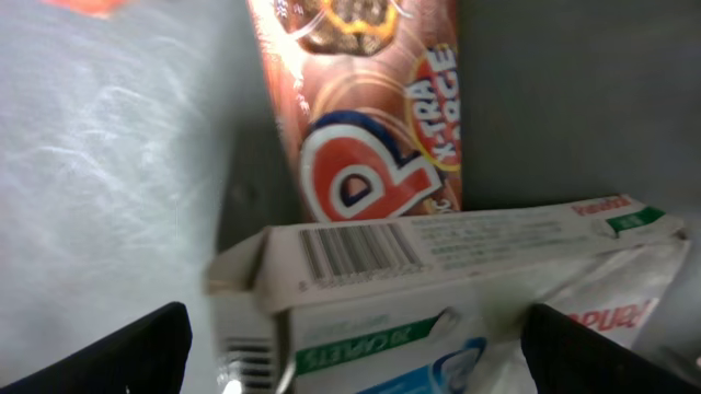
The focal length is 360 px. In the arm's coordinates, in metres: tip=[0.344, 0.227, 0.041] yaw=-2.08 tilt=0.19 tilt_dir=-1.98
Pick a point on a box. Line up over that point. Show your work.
Box: at (392, 296)
Where the gripper would land: (349, 323)
Offset right in the picture ≈ 0.006 m
Offset up in the picture ≈ 0.024 m
Picture right, in the arm's axes = (cos(yaw), sin(yaw)) = (cos(-2.08), sin(-2.08)) = (-0.487, -0.873)
Picture up, in the arm's axes = (-sin(yaw), cos(yaw)) = (0.873, -0.487)
Move = offset right * picture right + offset up * picture up = 0.006 * (-0.487, -0.873) + 0.024 * (0.873, -0.487) = (0.018, -0.017) m
Goal = tip + move = (0.344, 0.227) + (0.018, -0.017) = (0.362, 0.210) m
Distance to move = sqrt(0.018^2 + (-0.017)^2) = 0.025 m
Lined up already (within 0.02 m)? 0.025 >= 0.02, so no
